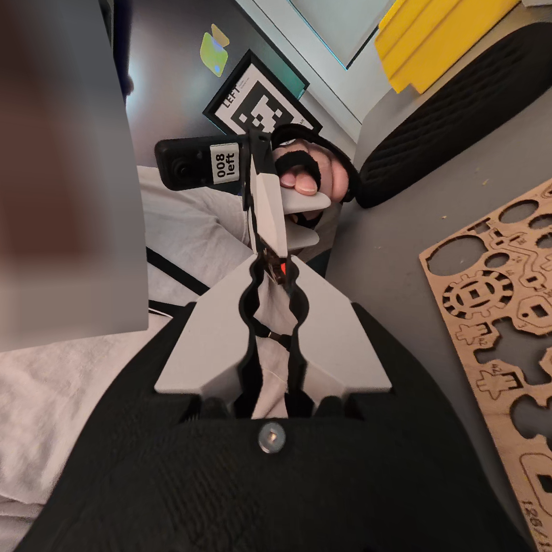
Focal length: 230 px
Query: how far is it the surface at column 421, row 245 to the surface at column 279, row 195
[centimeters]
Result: 11.3 centimeters
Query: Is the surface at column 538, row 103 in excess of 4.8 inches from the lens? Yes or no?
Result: yes
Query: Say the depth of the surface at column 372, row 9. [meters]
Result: 1.876 meters
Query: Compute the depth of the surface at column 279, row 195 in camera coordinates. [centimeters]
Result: 15.4 centimeters
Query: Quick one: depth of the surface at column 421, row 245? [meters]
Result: 0.173 meters
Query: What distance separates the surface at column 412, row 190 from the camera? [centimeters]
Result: 22.4 centimeters
